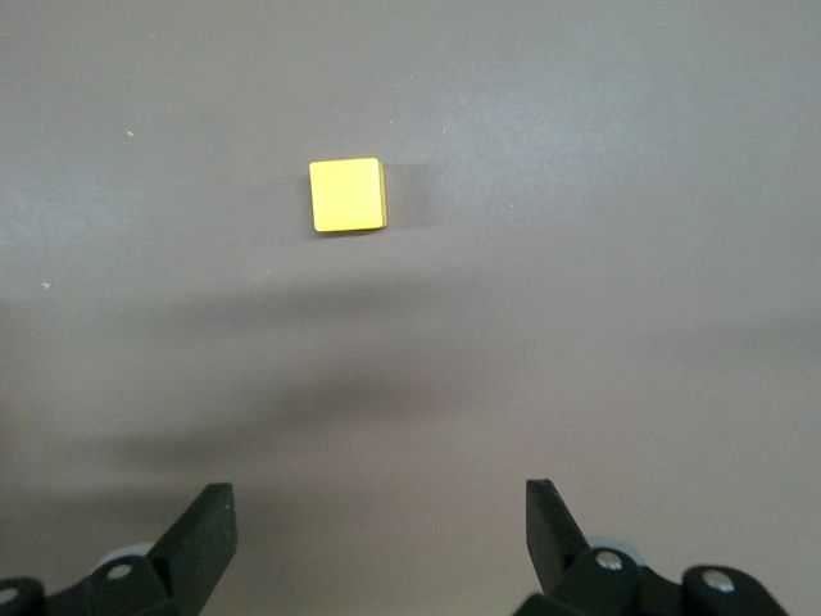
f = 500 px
- required lateral move for the yellow block: Left.
- the yellow block up/down offset (gripper frame): Up 12.6 cm.
- distance camera to the yellow block: 36.6 cm.
